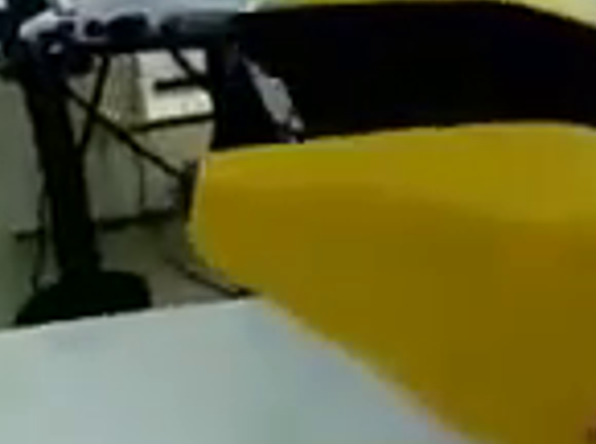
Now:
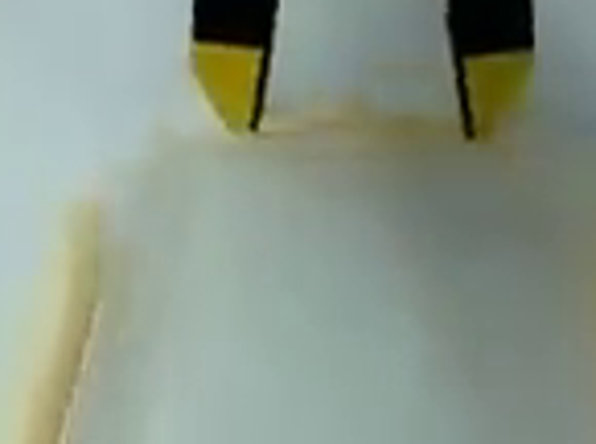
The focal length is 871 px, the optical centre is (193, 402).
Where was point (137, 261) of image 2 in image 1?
out of view
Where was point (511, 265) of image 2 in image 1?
out of view
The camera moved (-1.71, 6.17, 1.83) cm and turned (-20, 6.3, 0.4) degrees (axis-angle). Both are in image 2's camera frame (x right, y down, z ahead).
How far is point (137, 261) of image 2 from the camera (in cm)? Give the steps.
Match in image 1: out of view, so can't triangulate
Depth by eye: about 23.8 cm
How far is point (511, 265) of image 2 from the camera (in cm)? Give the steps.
Match in image 1: out of view, so can't triangulate
Depth by eye: about 22.4 cm
